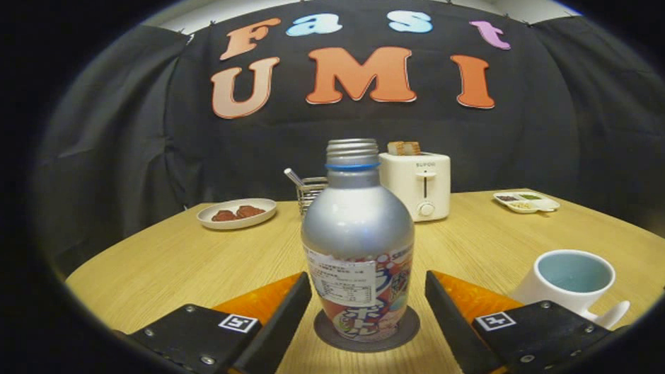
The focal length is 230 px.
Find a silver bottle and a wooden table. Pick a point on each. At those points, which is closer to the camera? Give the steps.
Silver bottle: at (359, 244), depth ≈ 11.2 cm
Wooden table: at (185, 265), depth ≈ 27.4 cm
Compare the depths: 11.2 < 27.4
Closer: silver bottle
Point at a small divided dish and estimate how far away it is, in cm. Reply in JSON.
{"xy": [525, 201], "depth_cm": 46.8}
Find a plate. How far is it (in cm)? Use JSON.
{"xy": [236, 213], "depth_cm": 51.0}
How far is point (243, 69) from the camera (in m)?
0.68
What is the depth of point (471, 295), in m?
0.11
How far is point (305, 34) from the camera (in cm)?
62.4
